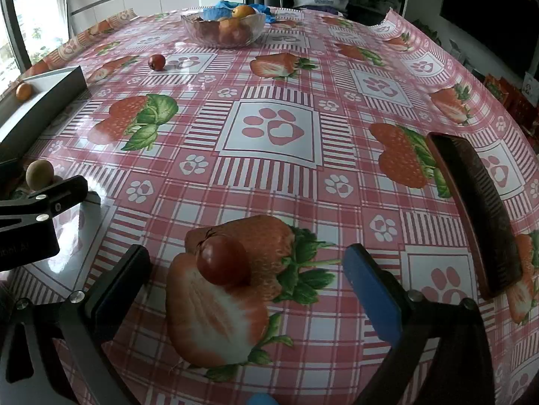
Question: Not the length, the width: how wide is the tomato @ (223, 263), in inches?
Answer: 0.9 in.

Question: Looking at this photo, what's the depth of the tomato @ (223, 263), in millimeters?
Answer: 94 mm.

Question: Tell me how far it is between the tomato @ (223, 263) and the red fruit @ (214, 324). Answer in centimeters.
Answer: 3.2 cm.

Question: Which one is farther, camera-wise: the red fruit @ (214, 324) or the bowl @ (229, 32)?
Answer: The bowl.

